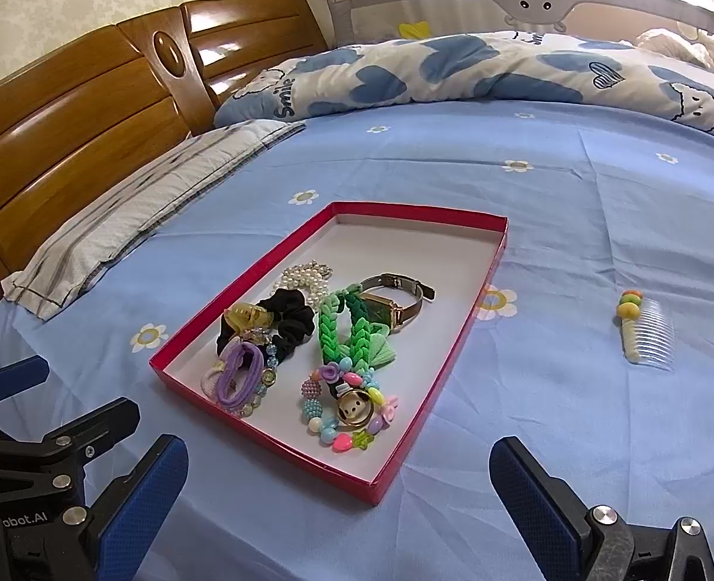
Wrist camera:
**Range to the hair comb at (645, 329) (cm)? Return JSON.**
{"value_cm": 21.7}

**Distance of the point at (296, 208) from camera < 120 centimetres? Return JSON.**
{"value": true}

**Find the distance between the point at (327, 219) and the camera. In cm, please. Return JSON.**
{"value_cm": 43.5}

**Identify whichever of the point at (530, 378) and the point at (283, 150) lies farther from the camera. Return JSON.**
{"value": "point at (283, 150)"}

